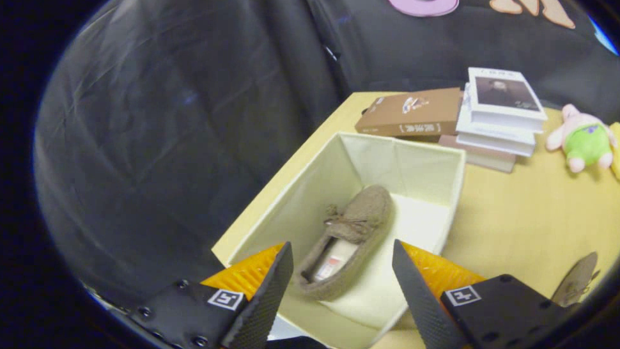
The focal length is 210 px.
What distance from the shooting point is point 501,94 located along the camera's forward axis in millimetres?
273

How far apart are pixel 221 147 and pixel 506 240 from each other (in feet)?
2.56

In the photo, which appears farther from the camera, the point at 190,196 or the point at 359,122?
the point at 190,196

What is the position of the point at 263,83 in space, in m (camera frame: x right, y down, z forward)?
(-0.177, -0.364, 0.670)

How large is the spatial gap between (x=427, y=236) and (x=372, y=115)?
15.28 inches

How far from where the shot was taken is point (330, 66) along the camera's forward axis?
82.2cm

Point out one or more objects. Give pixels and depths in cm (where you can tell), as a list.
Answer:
- cream fabric storage box (436, 167): 22.9 cm
- brown flat box (414, 112): 42.8 cm
- brown moccasin shoe (349, 234): 29.1 cm
- yellow table (525, 216)

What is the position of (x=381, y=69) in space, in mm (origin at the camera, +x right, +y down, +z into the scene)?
(289, -520, 757)

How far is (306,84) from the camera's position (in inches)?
30.74

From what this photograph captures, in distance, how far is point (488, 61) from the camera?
0.41m

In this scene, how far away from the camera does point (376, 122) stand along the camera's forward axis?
0.49 m

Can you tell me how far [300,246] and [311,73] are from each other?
2.459ft

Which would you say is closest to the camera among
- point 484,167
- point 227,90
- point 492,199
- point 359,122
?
point 492,199

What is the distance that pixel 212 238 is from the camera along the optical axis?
689 millimetres

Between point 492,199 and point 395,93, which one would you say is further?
point 395,93

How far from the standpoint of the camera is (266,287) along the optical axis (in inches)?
3.51

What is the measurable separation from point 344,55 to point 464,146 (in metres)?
0.71

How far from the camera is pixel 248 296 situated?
0.259 ft
